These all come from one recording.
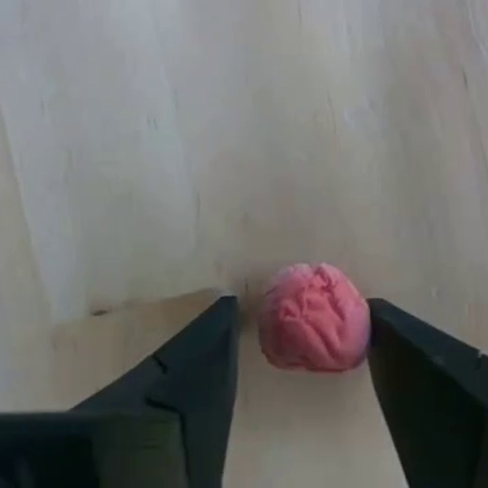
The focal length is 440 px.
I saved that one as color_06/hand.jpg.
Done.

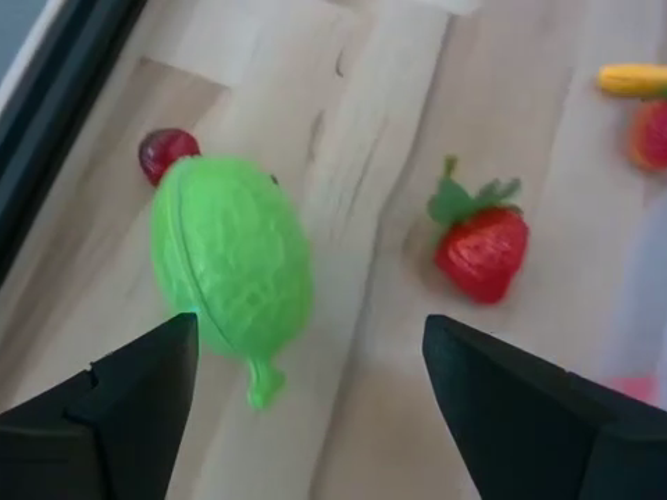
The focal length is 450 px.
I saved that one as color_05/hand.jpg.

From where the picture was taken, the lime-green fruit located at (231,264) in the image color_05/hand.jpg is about 137 millimeters away.
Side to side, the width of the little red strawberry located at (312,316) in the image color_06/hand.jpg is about 23 millimeters.
